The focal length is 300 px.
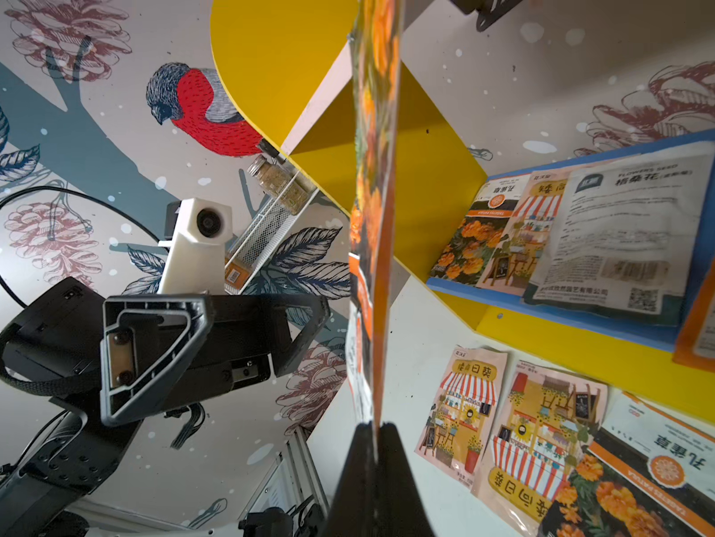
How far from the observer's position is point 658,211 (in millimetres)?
237

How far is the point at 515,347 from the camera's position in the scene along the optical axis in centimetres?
42.9

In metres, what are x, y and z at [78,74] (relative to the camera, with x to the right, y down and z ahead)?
(-0.487, -0.316, 0.551)

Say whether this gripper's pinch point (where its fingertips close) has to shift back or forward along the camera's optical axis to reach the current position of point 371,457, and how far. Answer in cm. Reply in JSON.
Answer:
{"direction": "back", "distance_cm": 1.7}

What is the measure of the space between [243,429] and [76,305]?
588 millimetres

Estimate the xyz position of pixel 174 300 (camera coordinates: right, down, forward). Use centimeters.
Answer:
(-9.6, 1.6, 16.5)

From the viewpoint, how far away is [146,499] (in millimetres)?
664

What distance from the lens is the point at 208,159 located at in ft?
2.10

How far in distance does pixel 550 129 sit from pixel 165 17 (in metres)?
0.75

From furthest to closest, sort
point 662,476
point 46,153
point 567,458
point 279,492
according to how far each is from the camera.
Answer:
point 279,492, point 46,153, point 567,458, point 662,476

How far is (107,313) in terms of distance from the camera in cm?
17.8

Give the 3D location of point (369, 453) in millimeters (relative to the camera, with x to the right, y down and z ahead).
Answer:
(4, 46, 80)

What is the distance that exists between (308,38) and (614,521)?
55.2 centimetres

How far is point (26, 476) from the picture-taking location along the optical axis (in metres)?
0.26

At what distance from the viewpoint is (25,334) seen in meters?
0.22

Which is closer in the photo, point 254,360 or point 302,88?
point 254,360

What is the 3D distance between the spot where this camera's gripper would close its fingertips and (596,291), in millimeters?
242

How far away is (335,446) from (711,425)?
55.3 cm

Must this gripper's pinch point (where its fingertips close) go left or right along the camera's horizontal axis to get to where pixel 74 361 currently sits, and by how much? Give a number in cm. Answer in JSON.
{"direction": "left", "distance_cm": 21.6}

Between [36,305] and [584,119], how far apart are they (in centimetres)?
71.6

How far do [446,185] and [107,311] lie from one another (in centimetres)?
40.9

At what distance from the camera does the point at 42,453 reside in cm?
25.4

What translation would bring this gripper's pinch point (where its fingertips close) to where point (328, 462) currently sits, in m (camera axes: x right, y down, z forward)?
(-0.062, 0.311, 0.514)

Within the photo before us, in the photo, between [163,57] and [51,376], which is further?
[163,57]

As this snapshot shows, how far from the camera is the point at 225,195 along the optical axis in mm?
659

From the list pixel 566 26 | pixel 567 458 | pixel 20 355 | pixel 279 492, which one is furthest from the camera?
pixel 279 492

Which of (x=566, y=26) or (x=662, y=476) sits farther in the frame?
(x=566, y=26)
